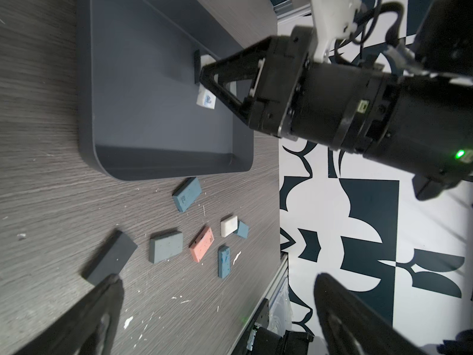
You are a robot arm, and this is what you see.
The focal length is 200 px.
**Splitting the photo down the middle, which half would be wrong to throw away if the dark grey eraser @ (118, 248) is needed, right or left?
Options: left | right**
left

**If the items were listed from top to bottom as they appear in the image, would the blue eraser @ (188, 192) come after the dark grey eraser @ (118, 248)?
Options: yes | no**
no

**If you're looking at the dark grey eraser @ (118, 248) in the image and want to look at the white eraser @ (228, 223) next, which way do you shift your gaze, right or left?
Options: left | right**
right

